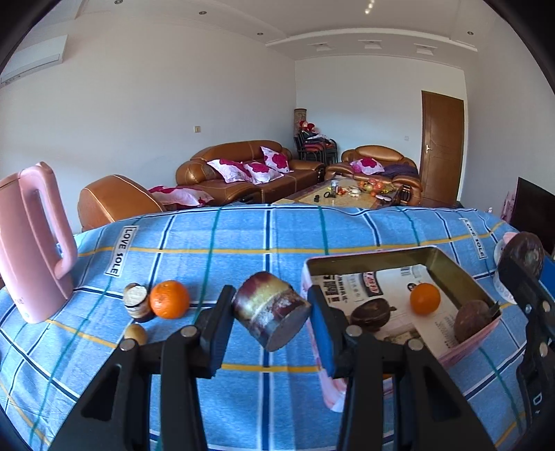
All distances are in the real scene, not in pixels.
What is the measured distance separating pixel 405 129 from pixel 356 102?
106.5 cm

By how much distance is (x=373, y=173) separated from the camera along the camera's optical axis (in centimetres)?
287.1

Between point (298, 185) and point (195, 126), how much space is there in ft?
5.011

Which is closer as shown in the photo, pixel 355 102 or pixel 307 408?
pixel 307 408

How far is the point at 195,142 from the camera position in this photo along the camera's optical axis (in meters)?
2.356

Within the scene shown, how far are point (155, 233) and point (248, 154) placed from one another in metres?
2.701

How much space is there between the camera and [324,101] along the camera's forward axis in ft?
11.661

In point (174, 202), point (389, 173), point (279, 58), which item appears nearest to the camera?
point (174, 202)

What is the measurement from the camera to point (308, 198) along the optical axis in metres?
1.607

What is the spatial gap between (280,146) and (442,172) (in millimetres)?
3139

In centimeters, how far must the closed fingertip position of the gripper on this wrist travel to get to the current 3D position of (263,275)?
3.0

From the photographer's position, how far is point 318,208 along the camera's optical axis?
1.055 feet

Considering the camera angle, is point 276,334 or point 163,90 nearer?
point 276,334

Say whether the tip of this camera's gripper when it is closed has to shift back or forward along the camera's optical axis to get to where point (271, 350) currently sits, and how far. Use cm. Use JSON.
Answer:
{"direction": "back", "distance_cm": 3.4}

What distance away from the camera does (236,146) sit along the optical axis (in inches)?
104.14

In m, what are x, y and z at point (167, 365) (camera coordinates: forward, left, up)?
(0.054, 0.034, -0.042)

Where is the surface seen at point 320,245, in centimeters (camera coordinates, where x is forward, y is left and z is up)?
(28.1, -6.7, -1.1)

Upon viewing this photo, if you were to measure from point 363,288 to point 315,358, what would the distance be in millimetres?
111

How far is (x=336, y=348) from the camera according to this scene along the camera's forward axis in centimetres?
6.9

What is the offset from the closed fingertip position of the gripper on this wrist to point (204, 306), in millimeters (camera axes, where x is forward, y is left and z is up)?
(94, 75, -44)

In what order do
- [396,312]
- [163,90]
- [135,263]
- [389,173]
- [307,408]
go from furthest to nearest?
[389,173] > [163,90] > [135,263] > [396,312] > [307,408]

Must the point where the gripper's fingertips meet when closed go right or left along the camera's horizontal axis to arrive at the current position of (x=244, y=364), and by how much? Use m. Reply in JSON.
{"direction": "left", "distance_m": 0.023}

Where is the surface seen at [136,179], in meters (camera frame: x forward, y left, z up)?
(1.861, 1.427, 0.611)

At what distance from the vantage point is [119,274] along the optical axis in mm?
252

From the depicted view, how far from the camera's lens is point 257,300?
3.72 inches

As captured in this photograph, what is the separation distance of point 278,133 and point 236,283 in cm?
390.7
